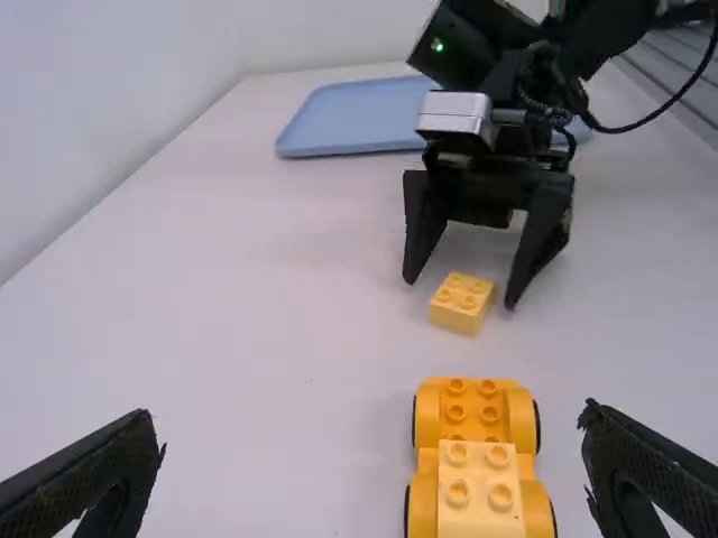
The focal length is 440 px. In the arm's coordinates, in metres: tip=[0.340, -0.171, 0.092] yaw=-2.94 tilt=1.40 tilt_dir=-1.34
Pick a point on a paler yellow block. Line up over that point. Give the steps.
Paler yellow block: at (480, 494)
Where the gripper would land: below the image
Error right in the image: about 0.026 m
Error up in the image: about 0.029 m
Image right, in the arm's axes = (cos(yaw), sin(yaw)) = (cos(-2.94), sin(-2.94)) = (-0.980, -0.200)
Image up, in the arm's axes = (-sin(yaw), cos(yaw)) = (0.200, -0.980)
Move = error right * image right + error up * image up = 0.026 * (-0.980, -0.200) + 0.029 * (0.200, -0.980) = (-0.020, -0.034) m
Target = tip + move = (0.340, -0.171) + (-0.020, -0.034) = (0.320, -0.205) m
Distance to move = sqrt((-0.020)^2 + (-0.034)^2) = 0.039 m
Lined up to begin with (within 0.02 m)? 0.039 >= 0.02, so no
